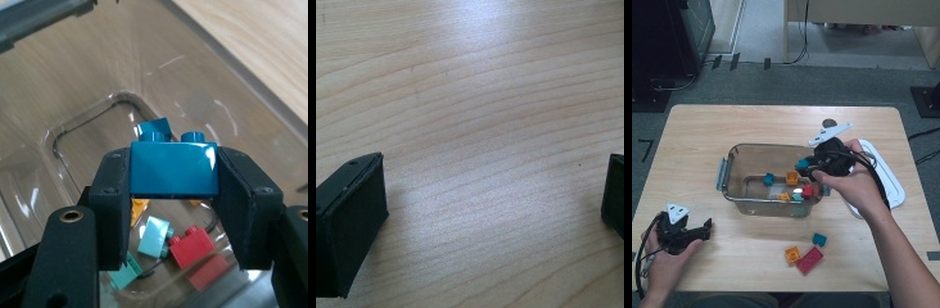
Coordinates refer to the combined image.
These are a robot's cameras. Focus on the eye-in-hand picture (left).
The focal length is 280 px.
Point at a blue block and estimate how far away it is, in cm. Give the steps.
Pixel: (173, 168)
Endpoints: (174, 142), (174, 198)
Size in pixels = 198 − 142 = 56 px
Actual size ≈ 1.9 cm
Distance from the camera = focal length × actual size ÷ size in pixels = 280 × 1.9 ÷ 56 = 9.5 cm
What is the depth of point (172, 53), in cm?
22.2
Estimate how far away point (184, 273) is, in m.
0.239
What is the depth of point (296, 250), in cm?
6.1
